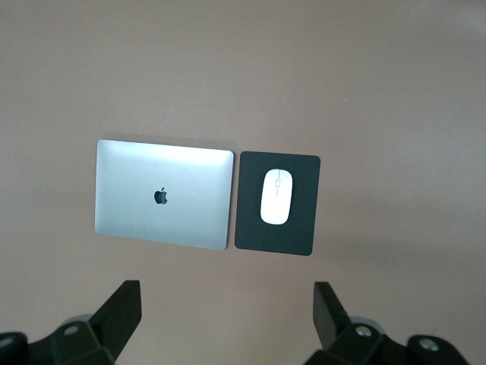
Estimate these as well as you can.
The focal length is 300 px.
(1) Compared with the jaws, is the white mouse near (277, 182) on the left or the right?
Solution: It's right for the white mouse near (277, 182).
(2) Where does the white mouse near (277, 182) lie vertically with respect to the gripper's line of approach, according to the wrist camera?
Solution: You need 3.0 cm up.
